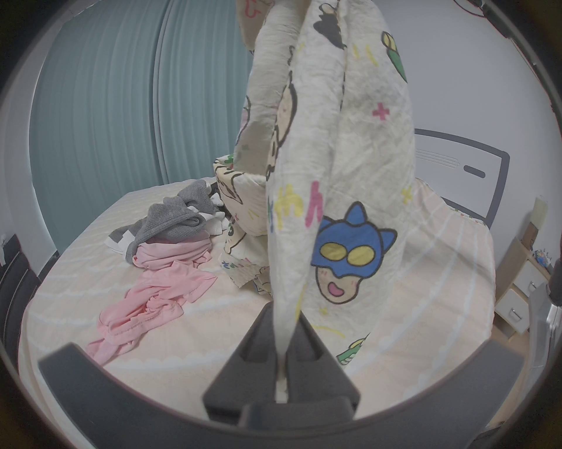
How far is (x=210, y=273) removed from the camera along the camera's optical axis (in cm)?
24.0

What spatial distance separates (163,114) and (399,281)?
5.411ft

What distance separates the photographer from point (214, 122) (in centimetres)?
109.5

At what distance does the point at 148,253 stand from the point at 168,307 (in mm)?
93

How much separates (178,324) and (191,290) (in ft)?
0.183

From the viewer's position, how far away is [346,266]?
7.8 centimetres

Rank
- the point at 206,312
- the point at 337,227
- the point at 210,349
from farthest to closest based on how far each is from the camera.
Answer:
the point at 206,312
the point at 210,349
the point at 337,227

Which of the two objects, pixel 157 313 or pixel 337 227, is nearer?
pixel 337 227

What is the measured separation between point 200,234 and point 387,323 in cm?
34.9

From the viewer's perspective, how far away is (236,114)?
3.752 ft

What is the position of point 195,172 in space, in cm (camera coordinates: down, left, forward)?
(-47.0, 76.9, 121.7)

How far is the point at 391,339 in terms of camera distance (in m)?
0.138

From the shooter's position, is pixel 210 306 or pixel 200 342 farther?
pixel 210 306

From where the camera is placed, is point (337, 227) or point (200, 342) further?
point (200, 342)

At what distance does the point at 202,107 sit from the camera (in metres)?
0.984

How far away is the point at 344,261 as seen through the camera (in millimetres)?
78

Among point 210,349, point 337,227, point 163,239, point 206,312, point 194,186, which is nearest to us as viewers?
point 337,227

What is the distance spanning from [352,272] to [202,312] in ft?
0.673

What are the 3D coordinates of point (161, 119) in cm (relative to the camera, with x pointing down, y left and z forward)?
(-84.7, 96.5, 86.3)

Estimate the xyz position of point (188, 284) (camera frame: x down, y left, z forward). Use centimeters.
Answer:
(9.3, 14.5, 20.5)

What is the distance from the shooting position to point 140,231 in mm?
196

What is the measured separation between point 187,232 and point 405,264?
1.399 feet

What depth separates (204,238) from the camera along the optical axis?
0.284 metres
